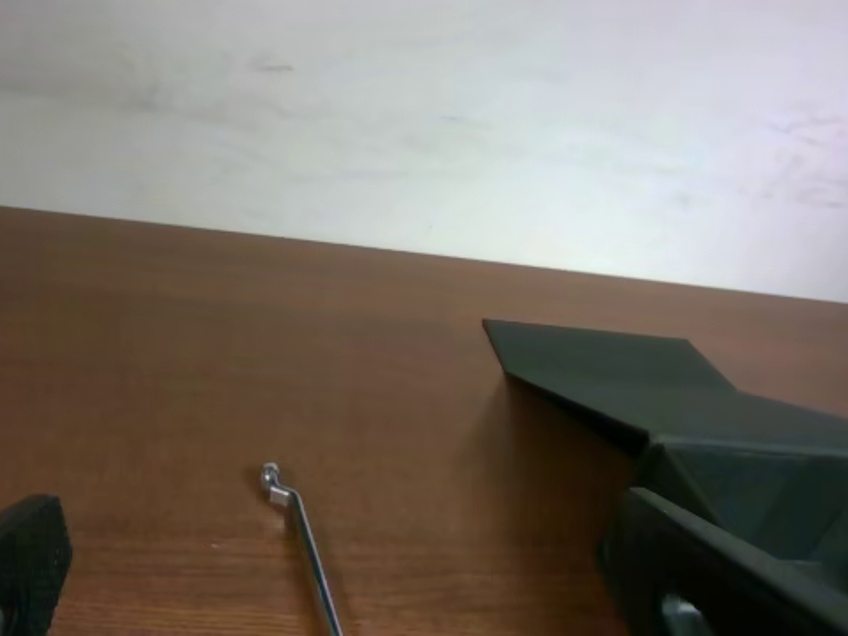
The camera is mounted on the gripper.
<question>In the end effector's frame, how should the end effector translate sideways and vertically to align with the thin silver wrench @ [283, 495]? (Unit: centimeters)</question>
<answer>3.1 cm to the left, 14.7 cm down</answer>
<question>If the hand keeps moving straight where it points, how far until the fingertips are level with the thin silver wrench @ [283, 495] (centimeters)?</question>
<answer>16.3 cm</answer>
